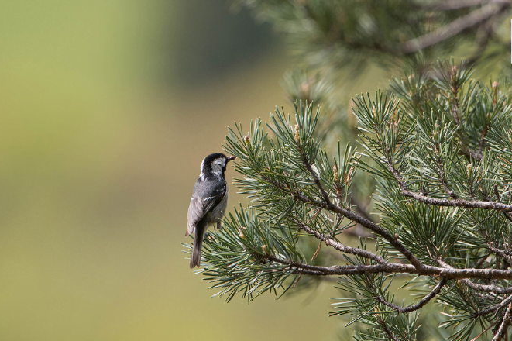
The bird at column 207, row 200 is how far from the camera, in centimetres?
Looking through the camera, the bird at column 207, row 200 is about 54.7 centimetres away.
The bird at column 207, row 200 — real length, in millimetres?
At its longest, the bird at column 207, row 200 measures roughly 105 millimetres.
